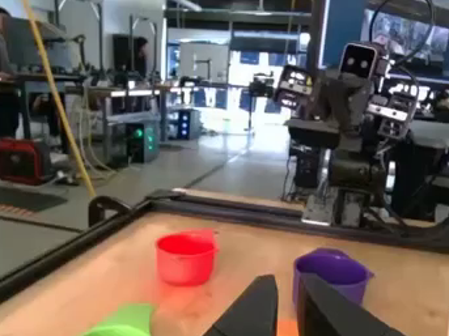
Tell me if the red cup at (186, 249) would slide into a 30 millimetres opening without touching the sides. -> No.
Tell me how far into the scene the red cup at (186, 249) sits, measured from the camera. -> Approximately 560 millimetres.
